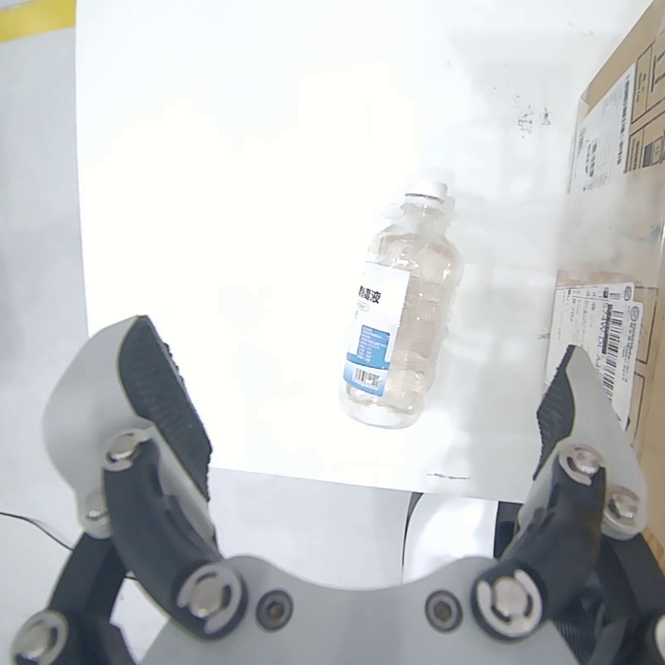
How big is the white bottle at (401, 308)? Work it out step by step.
Physical size ≈ 18.8 cm
Opposite edges: (372, 425), (435, 181)
Size in pixels = √((435 - 372)² + (425 - 181)²) = 252 px
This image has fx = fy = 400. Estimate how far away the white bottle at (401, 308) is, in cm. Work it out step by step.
Depth = focal length × physical size / size in pixels = 400 × 18.8 / 252 = 29.8 cm
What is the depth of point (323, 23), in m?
0.312
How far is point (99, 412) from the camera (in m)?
0.087
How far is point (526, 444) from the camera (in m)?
0.336
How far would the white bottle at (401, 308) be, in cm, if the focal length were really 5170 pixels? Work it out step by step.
Depth = focal length × physical size / size in pixels = 5170 × 18.8 / 252 = 385.7 cm
